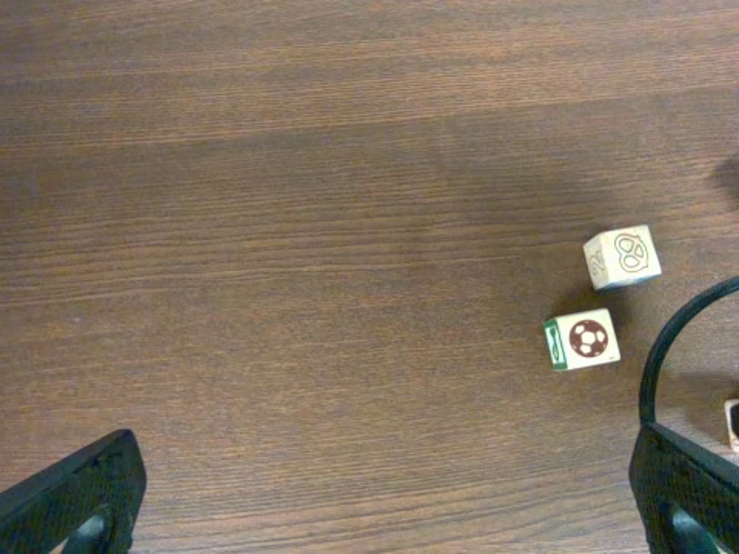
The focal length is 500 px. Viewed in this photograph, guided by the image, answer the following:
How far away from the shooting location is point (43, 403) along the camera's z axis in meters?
0.323

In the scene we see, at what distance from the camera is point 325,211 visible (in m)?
0.337

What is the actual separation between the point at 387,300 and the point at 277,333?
0.073 meters

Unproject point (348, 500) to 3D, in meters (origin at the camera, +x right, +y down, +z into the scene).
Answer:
(-0.012, 0.133, 0.297)

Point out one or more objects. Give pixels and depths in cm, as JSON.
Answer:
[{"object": "plain cube", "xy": [622, 257], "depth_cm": 28.4}]

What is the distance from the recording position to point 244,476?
305mm

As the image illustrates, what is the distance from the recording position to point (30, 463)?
1.037ft

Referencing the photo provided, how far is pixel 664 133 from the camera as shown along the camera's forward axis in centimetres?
33.0

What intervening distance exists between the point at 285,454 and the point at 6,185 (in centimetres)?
27.2

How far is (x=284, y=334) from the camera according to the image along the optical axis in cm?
32.1

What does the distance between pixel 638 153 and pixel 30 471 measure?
442mm

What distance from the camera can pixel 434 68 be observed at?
35.4 centimetres

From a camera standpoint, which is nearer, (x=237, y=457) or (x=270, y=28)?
(x=237, y=457)

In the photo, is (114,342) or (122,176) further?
(122,176)

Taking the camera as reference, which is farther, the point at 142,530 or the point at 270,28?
the point at 270,28

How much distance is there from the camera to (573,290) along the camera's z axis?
12.31 inches

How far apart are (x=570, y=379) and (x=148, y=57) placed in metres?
0.370

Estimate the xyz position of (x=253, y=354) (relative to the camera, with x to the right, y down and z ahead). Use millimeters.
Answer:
(-73, 49, 320)
